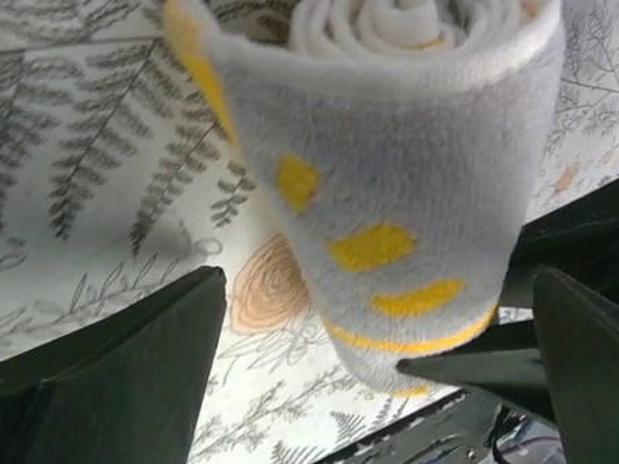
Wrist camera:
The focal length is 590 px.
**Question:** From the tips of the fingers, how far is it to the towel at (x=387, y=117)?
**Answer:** 6.6 cm

